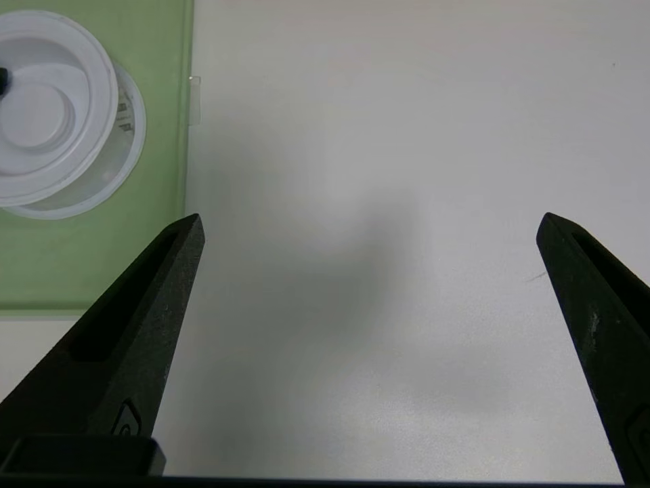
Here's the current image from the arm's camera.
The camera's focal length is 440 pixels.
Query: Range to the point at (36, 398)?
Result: That's 0.062 m.
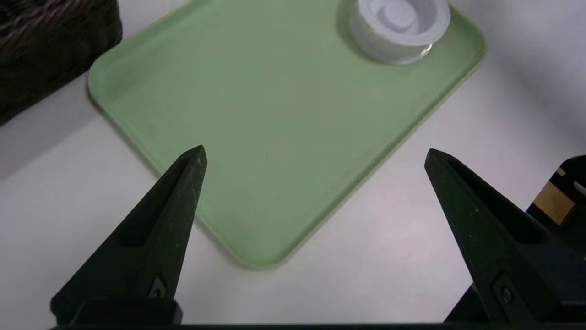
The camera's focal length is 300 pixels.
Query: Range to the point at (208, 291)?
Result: That's 0.257 m.
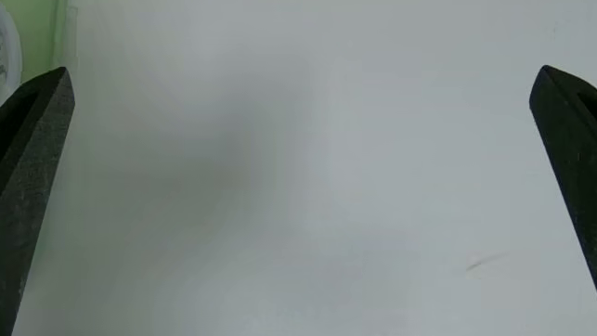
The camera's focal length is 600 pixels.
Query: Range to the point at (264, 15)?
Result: That's 0.297 m.
